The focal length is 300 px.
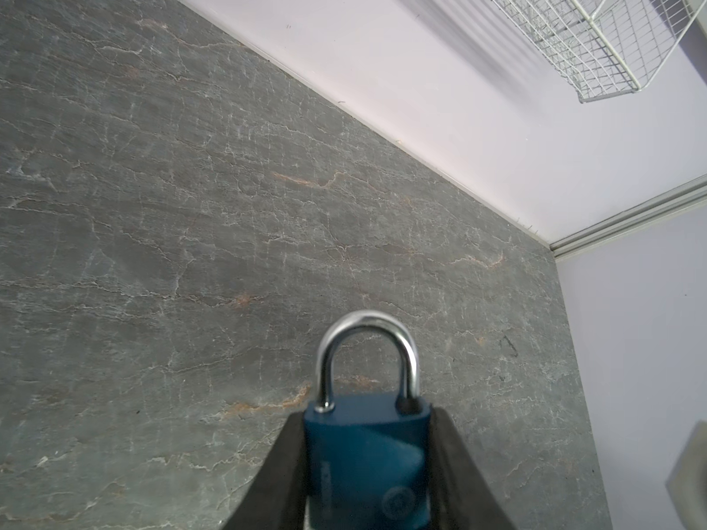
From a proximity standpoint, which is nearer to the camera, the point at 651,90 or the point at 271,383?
the point at 271,383

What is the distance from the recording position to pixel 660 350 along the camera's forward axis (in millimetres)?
547

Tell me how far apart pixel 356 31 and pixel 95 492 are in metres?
0.576

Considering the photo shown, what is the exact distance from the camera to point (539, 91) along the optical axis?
493mm

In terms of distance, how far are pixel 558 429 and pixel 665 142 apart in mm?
526

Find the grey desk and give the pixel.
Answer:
[114,230]

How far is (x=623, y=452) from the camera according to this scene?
1.749 feet

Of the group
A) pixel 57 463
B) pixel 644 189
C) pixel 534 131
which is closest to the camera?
pixel 57 463

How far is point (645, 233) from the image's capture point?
637 mm

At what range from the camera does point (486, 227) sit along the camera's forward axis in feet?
2.070

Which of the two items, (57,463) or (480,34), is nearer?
(57,463)

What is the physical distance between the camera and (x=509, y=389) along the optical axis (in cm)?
48.9

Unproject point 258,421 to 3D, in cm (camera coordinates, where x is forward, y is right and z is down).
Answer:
(29.2, -9.1, 14.1)

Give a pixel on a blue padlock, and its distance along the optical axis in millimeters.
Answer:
(364,458), 80 millimeters

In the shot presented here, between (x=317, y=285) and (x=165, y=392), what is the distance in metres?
0.181

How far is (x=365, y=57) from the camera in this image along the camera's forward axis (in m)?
0.481

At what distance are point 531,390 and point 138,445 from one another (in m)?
0.559

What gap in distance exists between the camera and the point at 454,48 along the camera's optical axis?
0.459 meters

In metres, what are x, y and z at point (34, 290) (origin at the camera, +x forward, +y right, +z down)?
(0.246, -0.256, 0.019)
